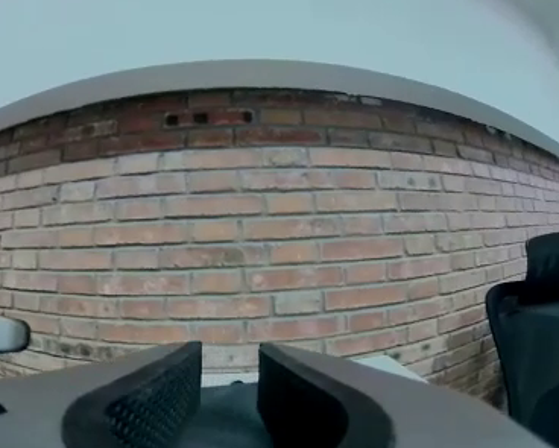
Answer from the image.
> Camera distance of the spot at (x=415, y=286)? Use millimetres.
~598 millimetres.
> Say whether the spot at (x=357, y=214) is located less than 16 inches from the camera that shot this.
No.
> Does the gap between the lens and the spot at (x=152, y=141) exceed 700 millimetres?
No.
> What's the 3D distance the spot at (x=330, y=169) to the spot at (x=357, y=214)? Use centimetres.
~13.4 centimetres.
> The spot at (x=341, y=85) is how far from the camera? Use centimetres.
~55.4 centimetres.
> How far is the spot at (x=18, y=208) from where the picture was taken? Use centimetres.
~40.1 centimetres.
